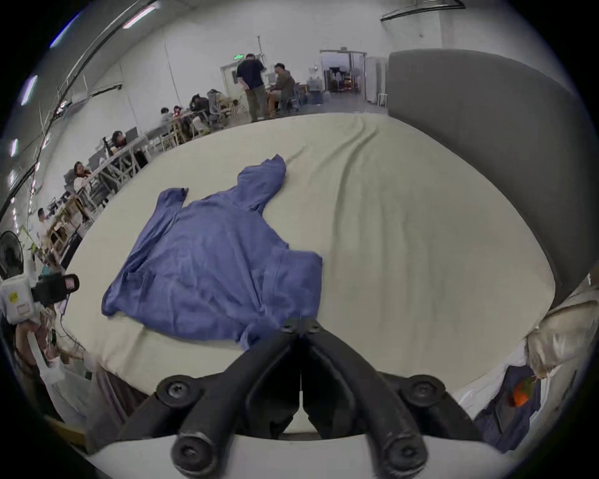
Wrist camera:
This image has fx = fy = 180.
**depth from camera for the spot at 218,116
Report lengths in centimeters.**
Roughly 348.5 centimeters.

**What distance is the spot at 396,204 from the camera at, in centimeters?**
Roughly 32.9 centimeters.

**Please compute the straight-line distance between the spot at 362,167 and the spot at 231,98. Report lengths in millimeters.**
Somewhere around 5929 millimeters.

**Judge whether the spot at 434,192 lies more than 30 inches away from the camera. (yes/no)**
no

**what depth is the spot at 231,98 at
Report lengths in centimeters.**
Roughly 404.0 centimeters.

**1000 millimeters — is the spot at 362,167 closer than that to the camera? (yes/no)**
yes

